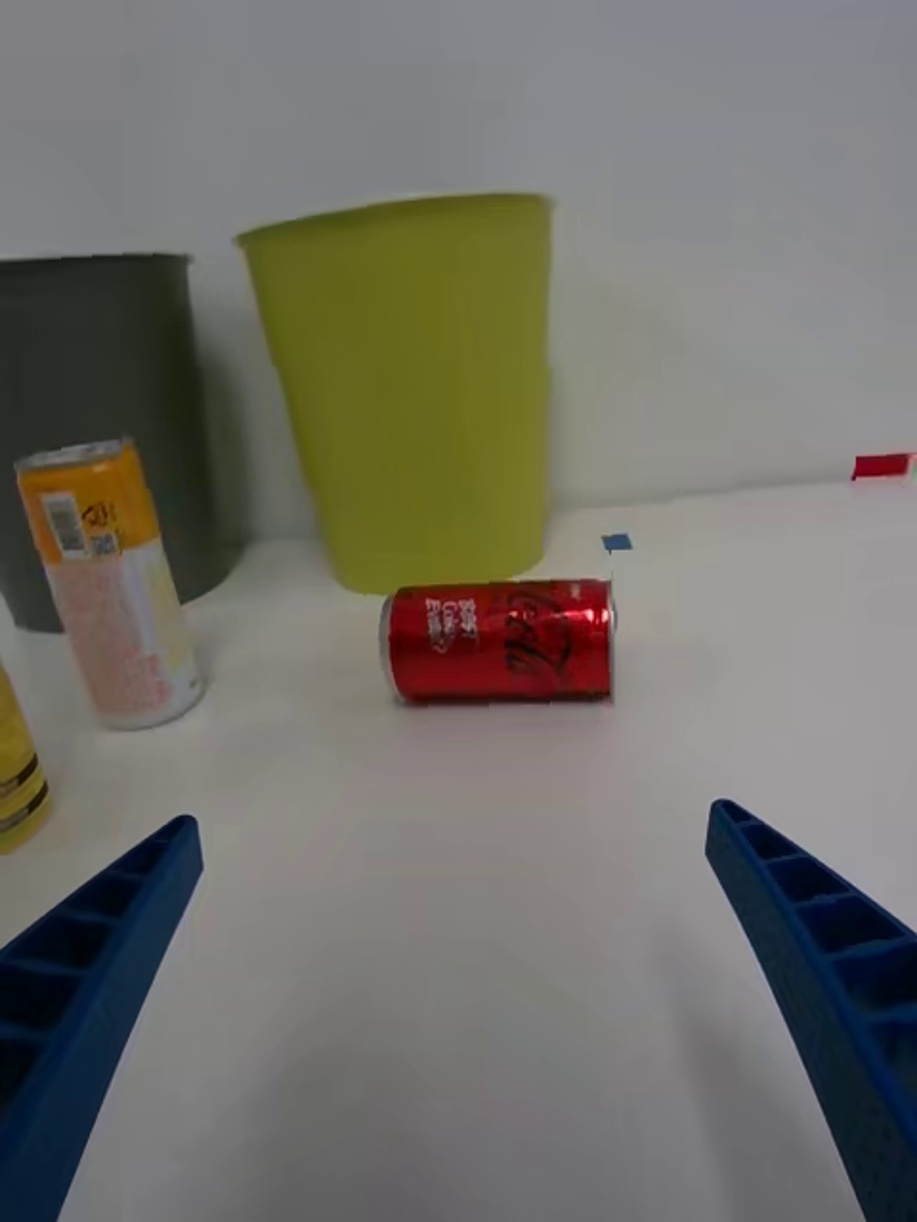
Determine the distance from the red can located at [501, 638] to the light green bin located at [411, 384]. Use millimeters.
185 millimeters.
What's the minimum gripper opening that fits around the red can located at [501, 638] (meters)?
0.05 meters.
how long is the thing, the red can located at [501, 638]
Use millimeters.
102 millimeters.
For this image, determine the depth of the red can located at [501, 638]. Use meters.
0.33 meters.
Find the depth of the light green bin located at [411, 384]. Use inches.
17 inches.
